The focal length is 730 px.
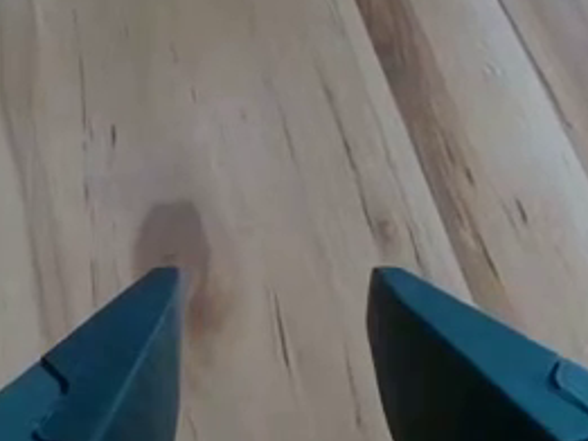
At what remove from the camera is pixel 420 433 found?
0.090 meters

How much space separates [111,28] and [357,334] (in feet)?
0.323

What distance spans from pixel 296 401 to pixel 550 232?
7.8cm

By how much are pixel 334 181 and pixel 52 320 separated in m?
0.073

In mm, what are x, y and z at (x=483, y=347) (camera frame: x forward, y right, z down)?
(80, 20, 13)

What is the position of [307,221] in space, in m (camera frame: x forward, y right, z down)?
(0.173, 0.003, 0.000)

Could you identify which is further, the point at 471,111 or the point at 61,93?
the point at 471,111

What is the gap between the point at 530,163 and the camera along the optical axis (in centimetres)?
19.5

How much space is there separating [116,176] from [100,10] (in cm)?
5.0

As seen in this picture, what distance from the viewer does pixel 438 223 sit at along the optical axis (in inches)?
7.13

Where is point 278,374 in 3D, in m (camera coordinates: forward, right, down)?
(0.156, -0.004, 0.032)

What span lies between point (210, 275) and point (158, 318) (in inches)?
2.99

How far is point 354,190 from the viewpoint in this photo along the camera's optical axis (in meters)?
0.180

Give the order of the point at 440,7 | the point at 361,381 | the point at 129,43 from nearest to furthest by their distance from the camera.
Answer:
the point at 361,381 → the point at 129,43 → the point at 440,7

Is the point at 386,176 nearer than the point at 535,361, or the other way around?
the point at 535,361

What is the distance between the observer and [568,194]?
0.635ft

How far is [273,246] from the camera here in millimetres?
168

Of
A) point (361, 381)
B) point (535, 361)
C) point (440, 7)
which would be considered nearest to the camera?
point (535, 361)

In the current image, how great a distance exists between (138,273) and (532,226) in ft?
0.318

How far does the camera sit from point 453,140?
193 mm

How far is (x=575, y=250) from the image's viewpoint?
0.186 metres

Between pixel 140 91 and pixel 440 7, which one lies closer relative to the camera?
pixel 140 91

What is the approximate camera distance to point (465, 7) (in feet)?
0.704
